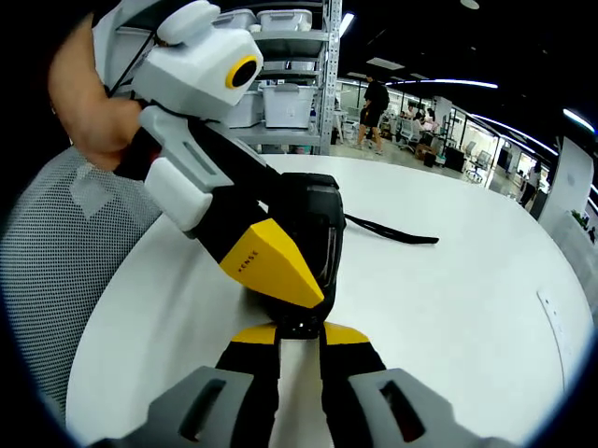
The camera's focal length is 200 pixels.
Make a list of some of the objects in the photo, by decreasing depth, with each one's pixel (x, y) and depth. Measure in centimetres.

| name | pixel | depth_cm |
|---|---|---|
| white office chair | [353, 113] | 444.7 |
| white office chair | [409, 133] | 382.7 |
| cardboard box | [420, 149] | 359.2 |
| gray metal shelf | [264, 74] | 158.0 |
| gray plastic storage bin | [249, 112] | 97.1 |
| gray plastic storage bin | [287, 105] | 91.6 |
| gray metal shelf | [258, 133] | 89.1 |

